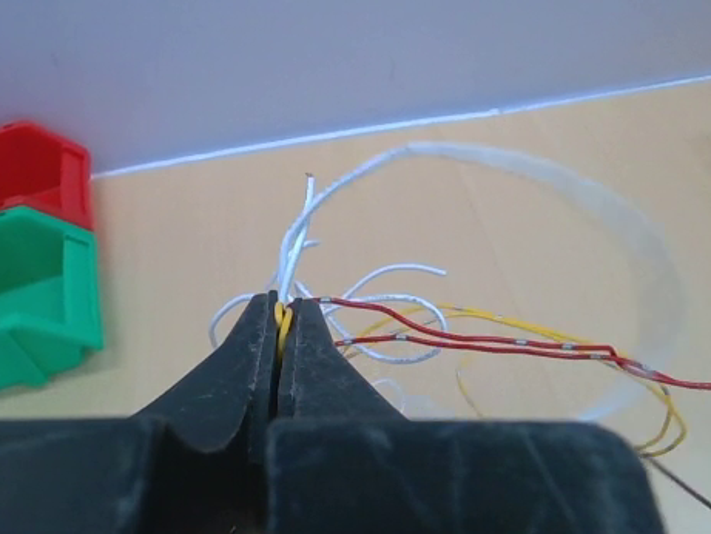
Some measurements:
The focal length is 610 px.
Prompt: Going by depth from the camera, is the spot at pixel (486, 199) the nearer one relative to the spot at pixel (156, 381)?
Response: Nope.

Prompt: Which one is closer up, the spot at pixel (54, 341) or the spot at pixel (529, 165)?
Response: The spot at pixel (54, 341).

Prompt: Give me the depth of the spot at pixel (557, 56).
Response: 594 millimeters.

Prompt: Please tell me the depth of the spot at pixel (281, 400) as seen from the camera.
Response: 85 millimeters.

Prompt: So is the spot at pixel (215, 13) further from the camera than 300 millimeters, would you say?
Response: Yep.

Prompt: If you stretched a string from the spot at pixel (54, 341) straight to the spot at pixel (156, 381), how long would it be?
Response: 79 millimeters.

